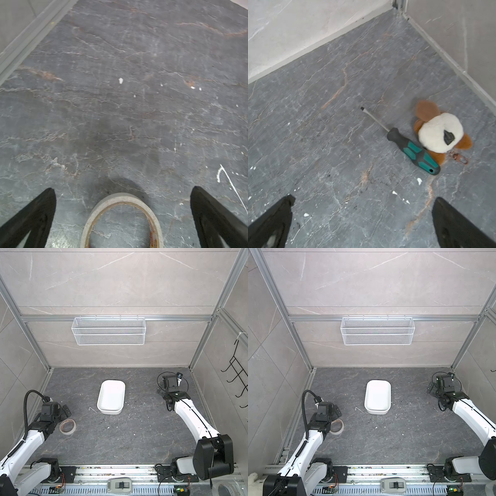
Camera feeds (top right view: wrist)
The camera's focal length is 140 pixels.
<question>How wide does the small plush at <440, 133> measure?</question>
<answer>approximately 7.5 centimetres</answer>
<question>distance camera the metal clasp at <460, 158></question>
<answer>approximately 26.0 centimetres</answer>
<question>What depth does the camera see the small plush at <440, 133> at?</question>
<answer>approximately 24.2 centimetres</answer>
